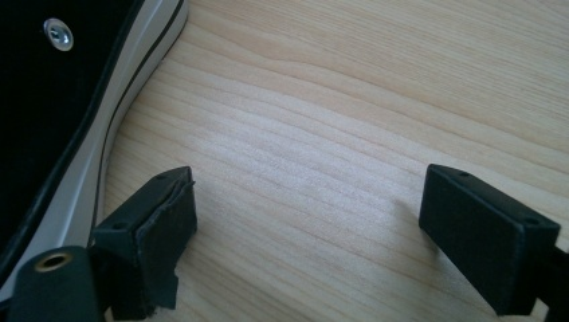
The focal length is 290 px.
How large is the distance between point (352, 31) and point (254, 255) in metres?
0.124

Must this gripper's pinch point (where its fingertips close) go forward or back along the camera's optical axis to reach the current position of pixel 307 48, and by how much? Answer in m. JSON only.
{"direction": "forward", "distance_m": 0.036}

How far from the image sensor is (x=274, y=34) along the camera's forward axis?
15.3 centimetres

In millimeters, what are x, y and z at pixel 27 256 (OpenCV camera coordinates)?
(-62, 23, 70)

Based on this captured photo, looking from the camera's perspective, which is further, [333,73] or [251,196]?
[333,73]

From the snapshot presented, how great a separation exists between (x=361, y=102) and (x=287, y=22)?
6.4 centimetres

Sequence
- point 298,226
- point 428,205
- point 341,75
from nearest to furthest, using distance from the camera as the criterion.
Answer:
point 428,205
point 298,226
point 341,75

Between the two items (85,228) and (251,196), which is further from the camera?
(251,196)

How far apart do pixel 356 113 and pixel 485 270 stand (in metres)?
0.079

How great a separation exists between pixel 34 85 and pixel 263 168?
7.4 cm

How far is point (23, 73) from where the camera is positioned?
0.238 ft

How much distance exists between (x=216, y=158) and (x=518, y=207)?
0.097m

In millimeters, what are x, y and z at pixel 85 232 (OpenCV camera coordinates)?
(-61, 22, 89)

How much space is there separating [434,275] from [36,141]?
0.126 m

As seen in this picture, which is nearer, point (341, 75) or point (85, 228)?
point (85, 228)

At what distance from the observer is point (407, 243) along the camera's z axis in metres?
0.105

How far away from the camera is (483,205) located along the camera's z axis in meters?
0.067

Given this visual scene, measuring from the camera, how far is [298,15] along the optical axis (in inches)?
6.31

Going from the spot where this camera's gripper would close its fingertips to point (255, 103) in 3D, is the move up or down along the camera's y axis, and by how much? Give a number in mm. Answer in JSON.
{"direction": "up", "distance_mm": 32}

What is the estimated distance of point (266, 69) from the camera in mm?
141

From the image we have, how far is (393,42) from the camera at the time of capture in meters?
0.152

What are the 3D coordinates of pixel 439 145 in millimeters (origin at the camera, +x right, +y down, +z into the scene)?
(66, -6, 123)

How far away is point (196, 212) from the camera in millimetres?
109

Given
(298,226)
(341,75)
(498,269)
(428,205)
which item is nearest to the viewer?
(498,269)

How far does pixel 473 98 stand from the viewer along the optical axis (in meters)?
0.135

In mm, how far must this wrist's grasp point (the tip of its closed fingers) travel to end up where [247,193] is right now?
24

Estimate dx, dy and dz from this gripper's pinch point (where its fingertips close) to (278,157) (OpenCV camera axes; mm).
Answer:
(-11, -8, 7)
